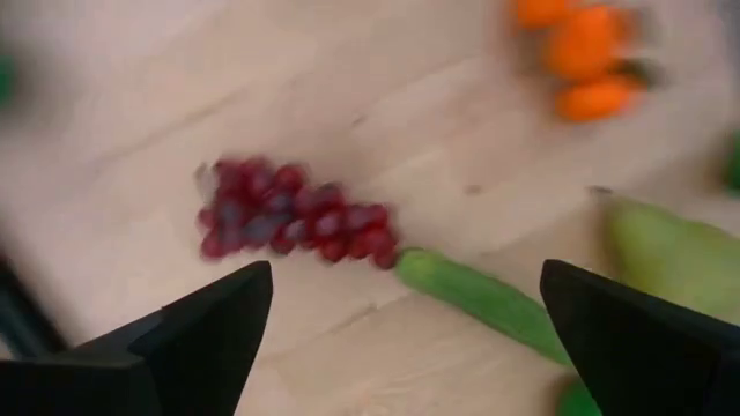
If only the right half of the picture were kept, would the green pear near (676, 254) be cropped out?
no

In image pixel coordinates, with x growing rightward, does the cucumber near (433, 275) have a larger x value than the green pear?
no

